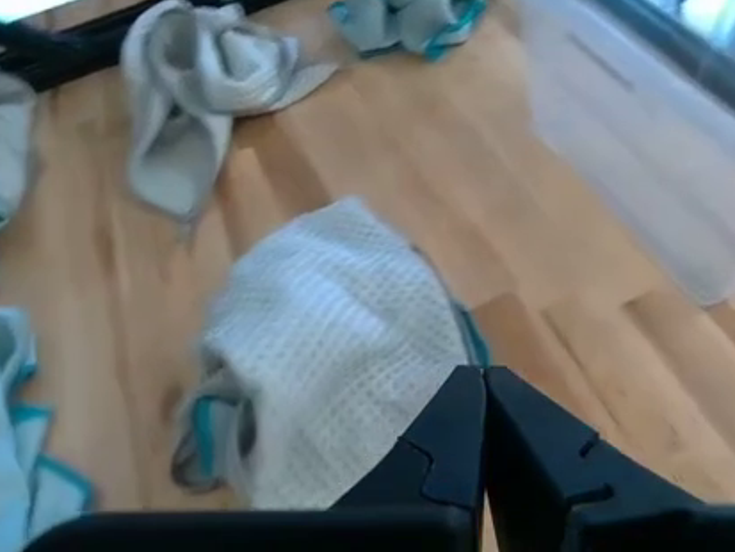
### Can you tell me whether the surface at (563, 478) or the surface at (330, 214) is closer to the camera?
surface at (563, 478)

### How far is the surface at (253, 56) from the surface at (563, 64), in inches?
12.1

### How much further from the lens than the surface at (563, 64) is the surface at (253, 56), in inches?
7.6

